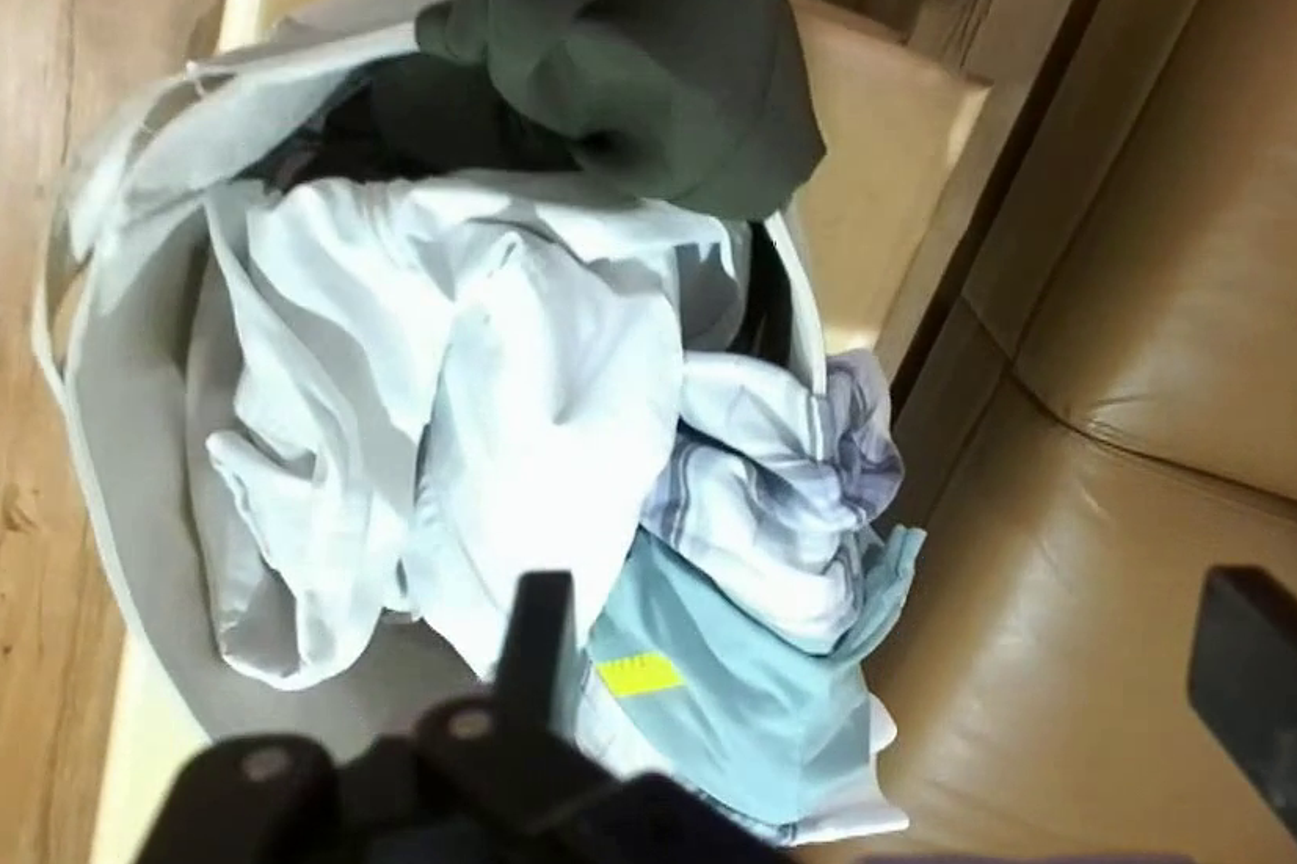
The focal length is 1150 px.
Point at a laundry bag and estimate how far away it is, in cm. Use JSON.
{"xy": [179, 146], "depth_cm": 42.1}
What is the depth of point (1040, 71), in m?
1.201
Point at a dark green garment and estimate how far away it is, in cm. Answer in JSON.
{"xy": [618, 25], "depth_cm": 40.0}
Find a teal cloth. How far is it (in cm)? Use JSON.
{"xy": [758, 731], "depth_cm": 54.1}
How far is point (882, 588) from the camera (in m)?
0.548
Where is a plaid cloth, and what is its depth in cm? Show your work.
Pixel: (778, 480)
Edges: (671, 454), (880, 514)
Span in the image = sqrt((880 - 671)^2 + (514 - 454)^2) = 217 px
Real span: about 10.0 cm
Depth = focal length * real span / span in the image = 1150 * 10.0 / 217 = 53.0 cm
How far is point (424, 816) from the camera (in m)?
0.112
